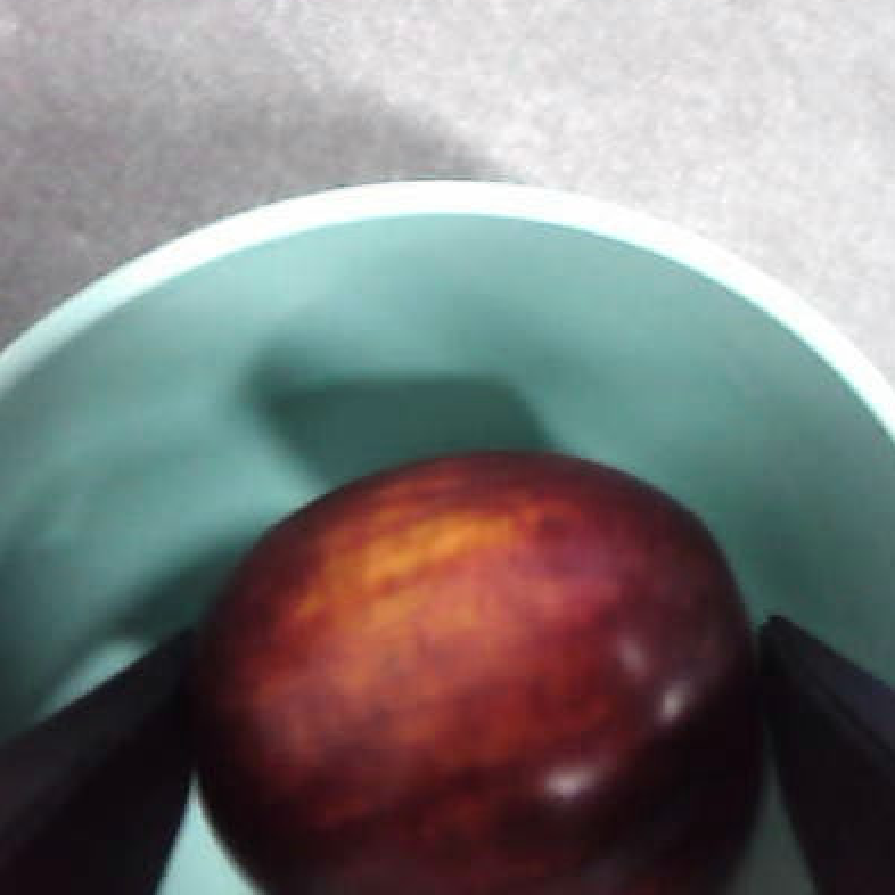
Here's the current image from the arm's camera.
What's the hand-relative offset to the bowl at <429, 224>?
left 0.007 metres, up 0.052 metres, back 0.002 metres
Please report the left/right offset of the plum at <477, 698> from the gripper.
left 0.002 metres
